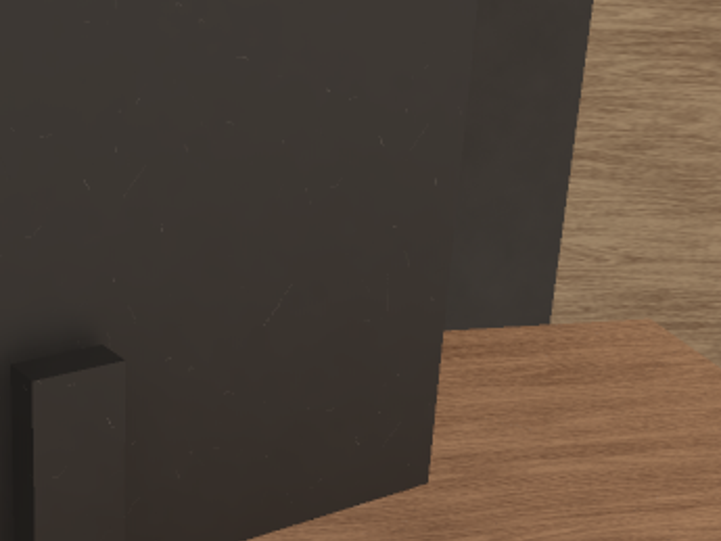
The camera sees the spot at (550, 527) at a depth of 45.6 inches.
The depth at the spot at (214, 193) is 29.7 inches.
The direct distance between the spot at (214, 193) and the spot at (70, 316) works out to 4.2 inches.
In camera coordinates, the spot at (218, 362) has a depth of 31.2 inches.
The depth at the spot at (109, 397) is 28.3 inches.
